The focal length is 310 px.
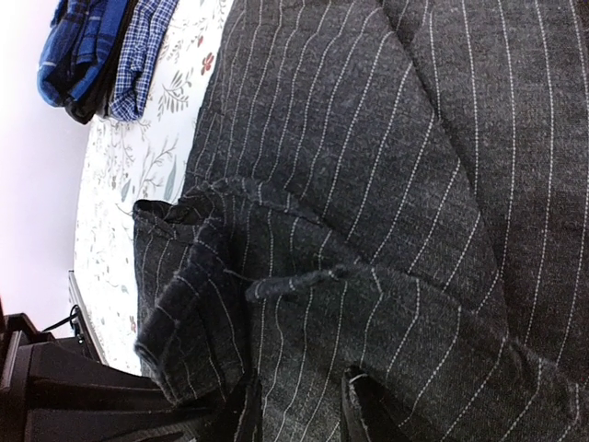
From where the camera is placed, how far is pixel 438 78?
8.3 cm

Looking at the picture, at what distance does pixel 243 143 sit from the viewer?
142mm

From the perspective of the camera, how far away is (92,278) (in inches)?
15.54

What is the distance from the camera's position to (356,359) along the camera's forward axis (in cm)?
8.6

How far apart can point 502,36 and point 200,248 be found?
0.124 m

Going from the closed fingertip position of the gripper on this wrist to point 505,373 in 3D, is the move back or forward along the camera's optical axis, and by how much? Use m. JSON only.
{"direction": "back", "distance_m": 0.044}

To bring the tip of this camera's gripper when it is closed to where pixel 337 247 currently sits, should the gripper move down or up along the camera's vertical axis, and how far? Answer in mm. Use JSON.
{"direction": "up", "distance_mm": 44}

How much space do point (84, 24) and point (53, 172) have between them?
0.378 m

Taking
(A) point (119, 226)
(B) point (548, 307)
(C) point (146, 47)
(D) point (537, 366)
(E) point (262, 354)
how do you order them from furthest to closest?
1. (A) point (119, 226)
2. (C) point (146, 47)
3. (E) point (262, 354)
4. (B) point (548, 307)
5. (D) point (537, 366)

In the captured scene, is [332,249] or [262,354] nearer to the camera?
[332,249]

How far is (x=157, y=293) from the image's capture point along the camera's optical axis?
160mm

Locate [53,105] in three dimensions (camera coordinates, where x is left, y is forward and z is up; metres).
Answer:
(0.232, 0.225, 0.109)

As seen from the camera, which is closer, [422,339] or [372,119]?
[422,339]

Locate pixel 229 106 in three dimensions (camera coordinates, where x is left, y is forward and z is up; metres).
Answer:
(0.033, 0.147, 0.056)

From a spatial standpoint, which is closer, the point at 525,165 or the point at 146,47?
the point at 525,165

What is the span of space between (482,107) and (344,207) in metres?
0.054

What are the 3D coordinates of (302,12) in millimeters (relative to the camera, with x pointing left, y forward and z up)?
(-3, 113, 87)

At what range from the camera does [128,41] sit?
246mm

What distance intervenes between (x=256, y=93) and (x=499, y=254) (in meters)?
0.116

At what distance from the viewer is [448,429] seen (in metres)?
0.056

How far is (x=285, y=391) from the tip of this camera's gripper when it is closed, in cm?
2.3

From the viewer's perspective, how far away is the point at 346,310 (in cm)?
8.9

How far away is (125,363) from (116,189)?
0.200m

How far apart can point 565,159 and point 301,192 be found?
8.9cm

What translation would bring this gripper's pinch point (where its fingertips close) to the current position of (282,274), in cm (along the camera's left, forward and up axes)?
(0.6, 1.5, 3.3)

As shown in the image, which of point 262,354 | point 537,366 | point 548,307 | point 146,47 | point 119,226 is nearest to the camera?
point 537,366

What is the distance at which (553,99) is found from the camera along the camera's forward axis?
62 mm
